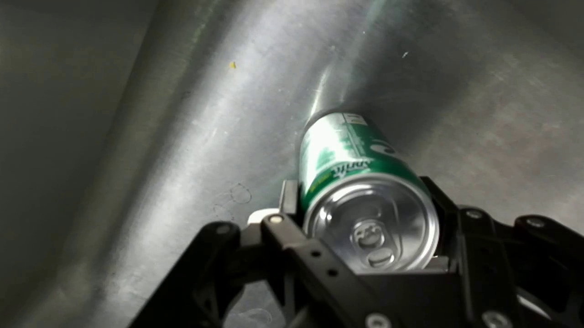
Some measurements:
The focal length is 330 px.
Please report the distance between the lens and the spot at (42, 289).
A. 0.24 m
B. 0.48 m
A. 0.24 m
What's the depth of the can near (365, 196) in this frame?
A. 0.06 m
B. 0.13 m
B. 0.13 m
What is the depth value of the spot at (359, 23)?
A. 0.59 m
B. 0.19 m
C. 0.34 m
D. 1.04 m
B. 0.19 m
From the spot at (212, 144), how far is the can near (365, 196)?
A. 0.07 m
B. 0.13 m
B. 0.13 m
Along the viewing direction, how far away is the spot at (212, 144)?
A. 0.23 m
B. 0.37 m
A. 0.23 m
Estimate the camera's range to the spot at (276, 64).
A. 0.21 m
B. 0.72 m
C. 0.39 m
A. 0.21 m
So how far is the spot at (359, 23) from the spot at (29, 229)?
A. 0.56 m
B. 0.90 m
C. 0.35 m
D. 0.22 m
D. 0.22 m
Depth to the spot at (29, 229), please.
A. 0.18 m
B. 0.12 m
A. 0.18 m
